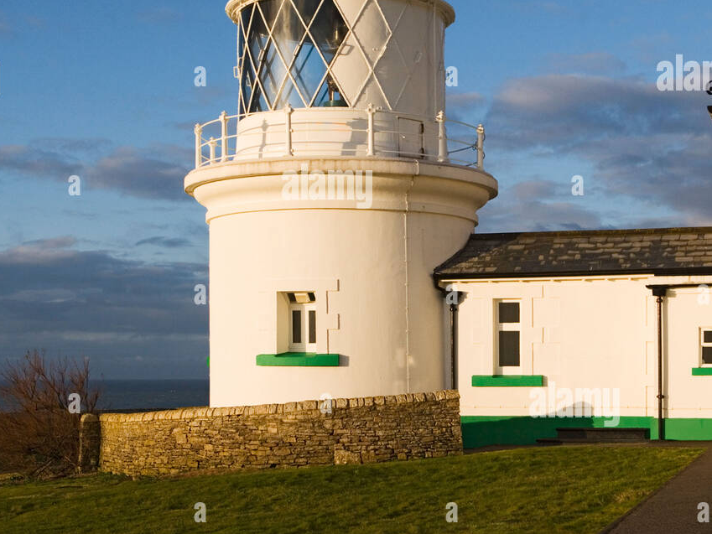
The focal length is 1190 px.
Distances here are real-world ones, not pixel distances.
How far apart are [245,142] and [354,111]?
80.7 inches

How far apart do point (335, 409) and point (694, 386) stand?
572 cm

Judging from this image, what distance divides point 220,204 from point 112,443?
172 inches

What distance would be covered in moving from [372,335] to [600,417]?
387 centimetres

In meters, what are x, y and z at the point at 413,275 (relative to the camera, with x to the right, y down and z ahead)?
(0.96, 0.14, 19.72)

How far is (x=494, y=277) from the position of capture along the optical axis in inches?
776

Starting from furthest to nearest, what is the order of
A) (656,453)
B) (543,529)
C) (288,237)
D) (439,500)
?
1. (288,237)
2. (656,453)
3. (439,500)
4. (543,529)

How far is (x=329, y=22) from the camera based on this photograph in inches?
776

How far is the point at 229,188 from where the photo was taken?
1976 cm

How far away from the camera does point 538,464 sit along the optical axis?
15764mm

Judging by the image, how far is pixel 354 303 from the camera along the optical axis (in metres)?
19.3

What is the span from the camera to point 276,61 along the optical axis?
2004cm

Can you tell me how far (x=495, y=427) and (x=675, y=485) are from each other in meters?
6.37

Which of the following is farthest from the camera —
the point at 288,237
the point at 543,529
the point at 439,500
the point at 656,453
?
the point at 288,237

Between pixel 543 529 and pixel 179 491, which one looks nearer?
pixel 543 529

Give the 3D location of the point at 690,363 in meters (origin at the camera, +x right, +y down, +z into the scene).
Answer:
(5.20, 1.50, 18.71)

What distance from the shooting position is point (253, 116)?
2015 centimetres

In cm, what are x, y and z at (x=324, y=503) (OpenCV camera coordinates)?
(-37, 272, 1379)

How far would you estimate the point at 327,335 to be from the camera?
19342 millimetres

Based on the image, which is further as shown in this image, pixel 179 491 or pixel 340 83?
pixel 340 83

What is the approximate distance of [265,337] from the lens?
1955cm

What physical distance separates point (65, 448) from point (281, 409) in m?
4.83
